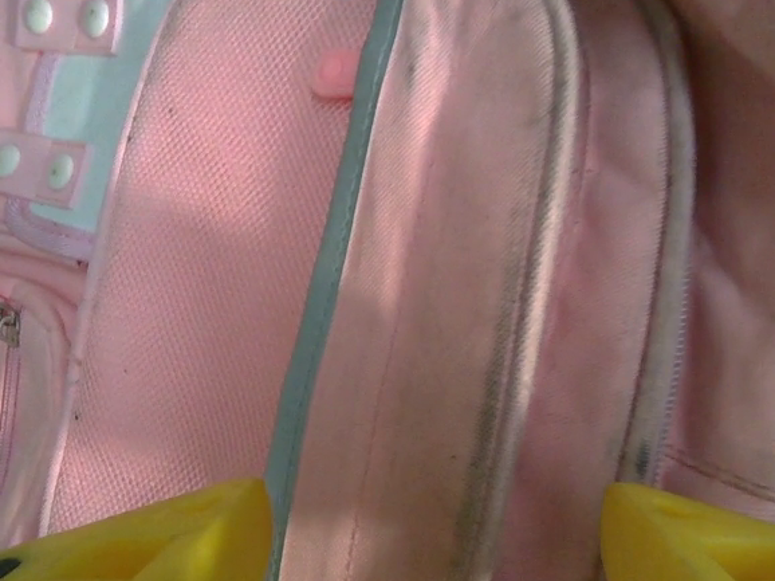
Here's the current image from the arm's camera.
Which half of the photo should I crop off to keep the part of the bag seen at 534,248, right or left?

Left

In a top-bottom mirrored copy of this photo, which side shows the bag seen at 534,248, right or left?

Right

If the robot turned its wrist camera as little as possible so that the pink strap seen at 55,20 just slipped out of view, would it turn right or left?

Right

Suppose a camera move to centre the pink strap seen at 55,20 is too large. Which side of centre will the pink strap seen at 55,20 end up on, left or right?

Right

